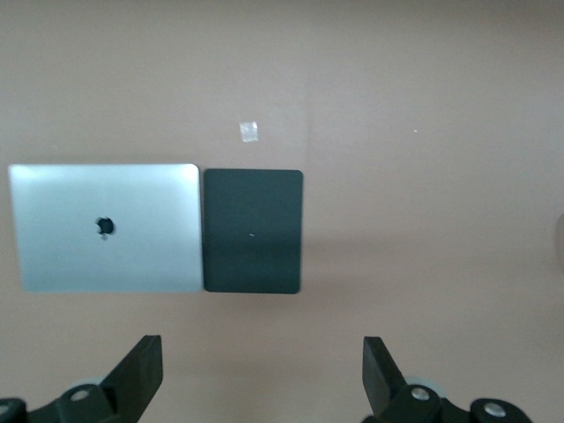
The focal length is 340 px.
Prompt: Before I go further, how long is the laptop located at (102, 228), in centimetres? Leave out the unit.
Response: 30.6

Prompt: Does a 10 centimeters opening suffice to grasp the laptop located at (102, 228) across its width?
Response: nope

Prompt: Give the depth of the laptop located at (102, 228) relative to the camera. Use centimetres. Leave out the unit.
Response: 55.4

